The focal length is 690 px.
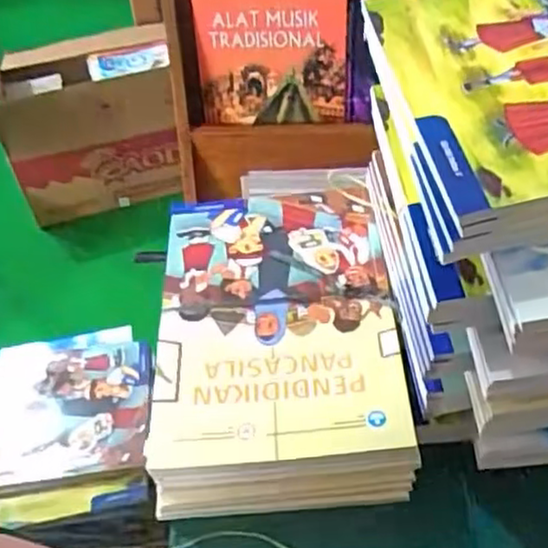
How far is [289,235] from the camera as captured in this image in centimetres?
68.4

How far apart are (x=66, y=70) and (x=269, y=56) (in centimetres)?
98.5

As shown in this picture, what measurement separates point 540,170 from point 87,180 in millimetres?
1485

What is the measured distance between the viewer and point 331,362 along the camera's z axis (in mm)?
589

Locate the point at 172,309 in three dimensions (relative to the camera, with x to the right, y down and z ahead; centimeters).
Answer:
(-9.1, 3.2, 63.6)

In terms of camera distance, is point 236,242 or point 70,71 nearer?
point 236,242

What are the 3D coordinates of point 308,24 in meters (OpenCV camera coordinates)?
(0.048, -0.342, 0.927)

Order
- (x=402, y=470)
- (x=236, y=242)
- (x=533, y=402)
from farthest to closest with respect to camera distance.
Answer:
(x=236, y=242), (x=402, y=470), (x=533, y=402)

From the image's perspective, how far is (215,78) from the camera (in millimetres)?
982

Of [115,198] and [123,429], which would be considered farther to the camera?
[115,198]

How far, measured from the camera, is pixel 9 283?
1.732 meters

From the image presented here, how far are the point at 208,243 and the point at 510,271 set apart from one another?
373mm

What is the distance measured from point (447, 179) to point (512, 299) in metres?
0.075

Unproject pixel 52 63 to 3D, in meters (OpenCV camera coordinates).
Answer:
(-0.564, -0.539, 1.782)

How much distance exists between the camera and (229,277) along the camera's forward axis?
0.657 m

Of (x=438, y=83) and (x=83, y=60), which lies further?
(x=83, y=60)

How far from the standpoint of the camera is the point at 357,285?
2.101 feet

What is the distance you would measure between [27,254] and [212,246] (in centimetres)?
118.3

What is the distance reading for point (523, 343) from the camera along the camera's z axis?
1.283 ft

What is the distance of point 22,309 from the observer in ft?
5.654

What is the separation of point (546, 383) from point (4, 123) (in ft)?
4.816

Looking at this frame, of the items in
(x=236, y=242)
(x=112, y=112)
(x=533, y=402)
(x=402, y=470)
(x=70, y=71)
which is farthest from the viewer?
(x=70, y=71)

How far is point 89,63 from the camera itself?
1724 mm
